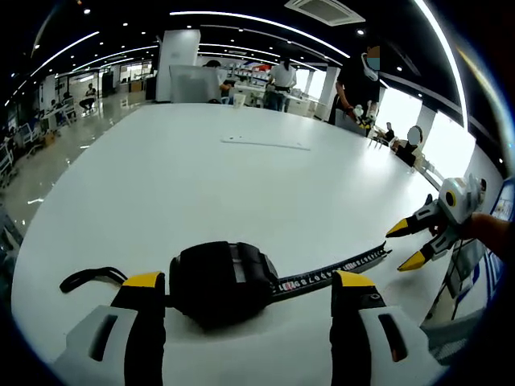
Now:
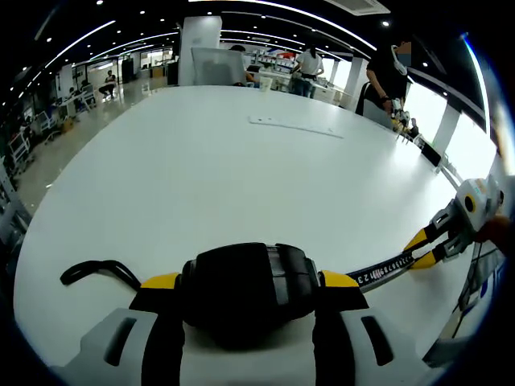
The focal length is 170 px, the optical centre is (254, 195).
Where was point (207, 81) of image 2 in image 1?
[183, 98]
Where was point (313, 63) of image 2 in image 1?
[286, 76]
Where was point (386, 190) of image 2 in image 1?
[353, 195]
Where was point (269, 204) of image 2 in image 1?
[239, 215]
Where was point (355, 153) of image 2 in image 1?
[323, 163]
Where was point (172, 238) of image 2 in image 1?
[158, 247]
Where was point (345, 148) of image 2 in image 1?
[313, 159]
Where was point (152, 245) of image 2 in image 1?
[142, 254]
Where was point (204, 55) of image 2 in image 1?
[181, 72]
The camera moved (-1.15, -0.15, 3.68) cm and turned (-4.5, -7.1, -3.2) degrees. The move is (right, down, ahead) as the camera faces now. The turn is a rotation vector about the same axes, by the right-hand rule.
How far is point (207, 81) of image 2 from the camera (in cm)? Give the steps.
Match in image 1: (183, 98)
Lens distortion: too large to triangulate
Depth by eye ≈ 87.8 cm
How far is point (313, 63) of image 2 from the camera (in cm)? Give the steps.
Match in image 1: (286, 76)
Lens distortion: too large to triangulate
Depth by eye ≈ 190.4 cm
